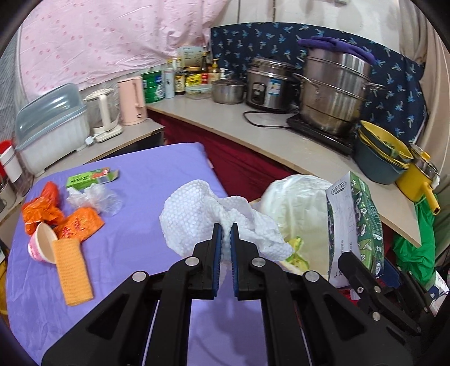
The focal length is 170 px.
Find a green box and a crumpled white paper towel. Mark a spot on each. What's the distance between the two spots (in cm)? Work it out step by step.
Green box: pixel (90, 177), depth ≈ 35.7 cm
Crumpled white paper towel: pixel (197, 220), depth ≈ 12.6 cm
Gap across the image ≈ 34.1 cm
Depth gap = 35.7 - 12.6 = 23.1 cm
Straight-line distance = √(gap across the image² + depth gap²) = √(34.1² + 23.1²) = 41.2 cm
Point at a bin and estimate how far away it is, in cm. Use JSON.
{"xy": [298, 203], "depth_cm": 42.3}
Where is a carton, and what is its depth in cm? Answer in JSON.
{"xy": [354, 225], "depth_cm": 12.6}
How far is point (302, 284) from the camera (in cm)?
6.1
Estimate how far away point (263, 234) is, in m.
0.135
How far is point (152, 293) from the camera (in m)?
0.062
